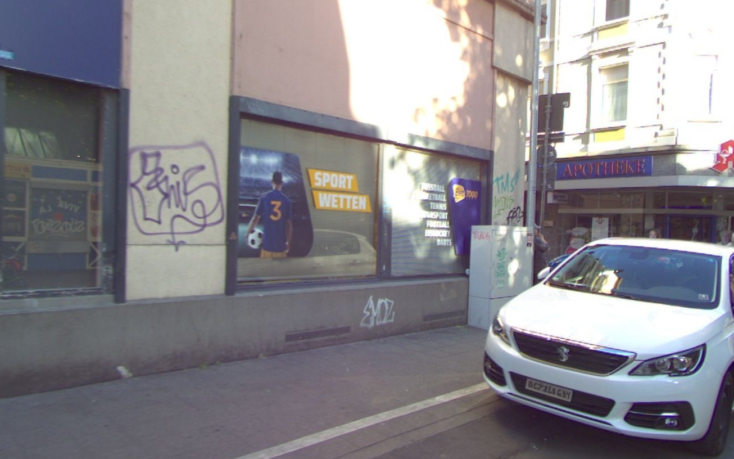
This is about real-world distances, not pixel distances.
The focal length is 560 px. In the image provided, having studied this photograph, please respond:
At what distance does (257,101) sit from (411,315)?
3.43 m

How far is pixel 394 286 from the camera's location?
285 inches

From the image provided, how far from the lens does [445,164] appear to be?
8273 mm

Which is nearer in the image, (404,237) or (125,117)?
(125,117)

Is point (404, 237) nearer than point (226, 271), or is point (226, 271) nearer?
point (226, 271)

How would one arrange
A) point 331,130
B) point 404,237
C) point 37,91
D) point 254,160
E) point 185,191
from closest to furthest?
1. point 37,91
2. point 185,191
3. point 254,160
4. point 331,130
5. point 404,237

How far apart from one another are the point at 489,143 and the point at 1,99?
657 cm

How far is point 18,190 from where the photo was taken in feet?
14.8

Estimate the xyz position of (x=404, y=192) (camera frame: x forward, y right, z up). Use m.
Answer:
(7.62, 0.51, 0.48)

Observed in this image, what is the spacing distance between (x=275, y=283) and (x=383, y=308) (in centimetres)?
164

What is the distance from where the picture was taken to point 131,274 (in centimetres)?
493

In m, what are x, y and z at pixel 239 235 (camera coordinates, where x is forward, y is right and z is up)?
(5.68, -1.31, -0.07)

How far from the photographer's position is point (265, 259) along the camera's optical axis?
19.6ft

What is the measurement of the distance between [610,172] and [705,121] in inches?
136

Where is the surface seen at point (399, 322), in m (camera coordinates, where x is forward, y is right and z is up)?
(7.34, 0.43, -1.18)

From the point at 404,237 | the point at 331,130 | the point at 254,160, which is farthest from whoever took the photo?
the point at 404,237

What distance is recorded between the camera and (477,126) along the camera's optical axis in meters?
8.56

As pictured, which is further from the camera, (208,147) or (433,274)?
(433,274)

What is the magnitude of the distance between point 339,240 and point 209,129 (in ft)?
6.74

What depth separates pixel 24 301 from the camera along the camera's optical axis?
4.30 metres

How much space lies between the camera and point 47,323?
14.3 feet

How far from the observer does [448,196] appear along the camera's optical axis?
8.31m

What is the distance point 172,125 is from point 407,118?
10.8 ft
